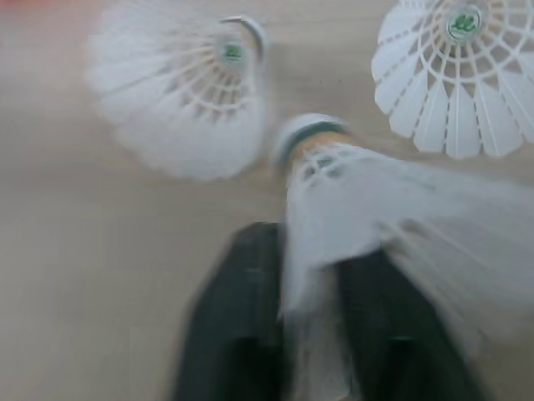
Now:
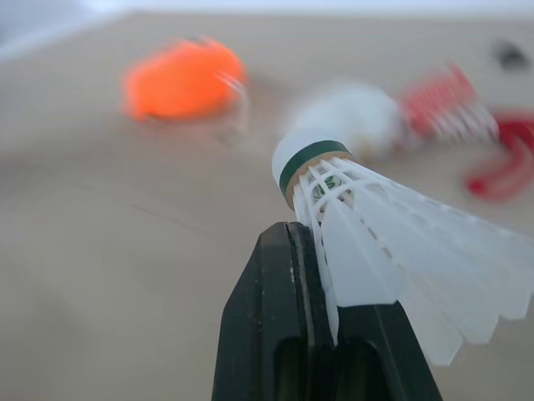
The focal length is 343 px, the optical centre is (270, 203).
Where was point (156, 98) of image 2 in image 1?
out of view
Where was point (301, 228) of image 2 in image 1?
on the gripper
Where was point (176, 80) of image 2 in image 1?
out of view
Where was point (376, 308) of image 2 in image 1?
on the gripper
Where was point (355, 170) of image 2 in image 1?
moved
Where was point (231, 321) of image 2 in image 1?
on the gripper
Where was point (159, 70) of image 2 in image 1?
out of view
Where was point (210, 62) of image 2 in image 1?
out of view
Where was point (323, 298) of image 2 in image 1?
on the gripper
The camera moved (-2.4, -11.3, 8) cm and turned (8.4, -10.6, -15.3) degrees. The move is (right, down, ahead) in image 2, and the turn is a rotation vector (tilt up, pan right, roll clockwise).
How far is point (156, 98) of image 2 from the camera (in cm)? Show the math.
In image 1: out of view, so can't triangulate
Estimated depth ≈ 27.7 cm
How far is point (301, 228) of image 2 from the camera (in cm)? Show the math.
In image 1: it moves with the camera, so can't triangulate
Estimated depth ≈ 8.0 cm
